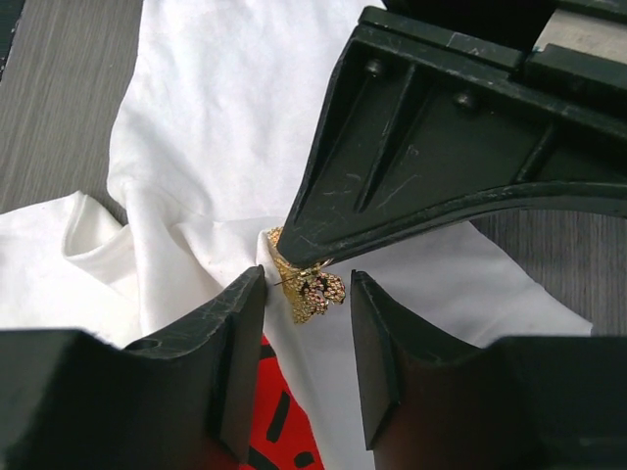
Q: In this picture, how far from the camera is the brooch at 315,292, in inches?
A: The distance between the lens and the brooch at 315,292 is 5.8 in.
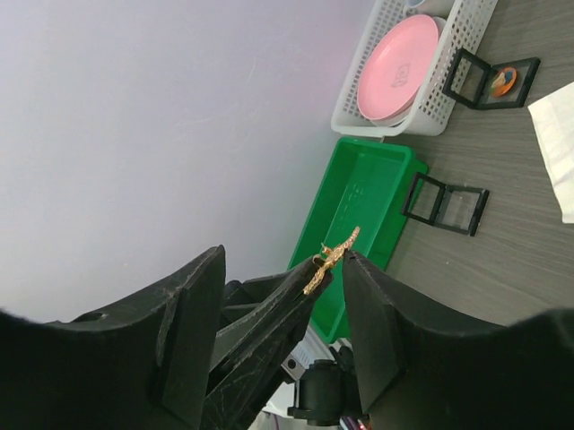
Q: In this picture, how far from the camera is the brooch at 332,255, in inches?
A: The distance between the lens and the brooch at 332,255 is 6.7 in.
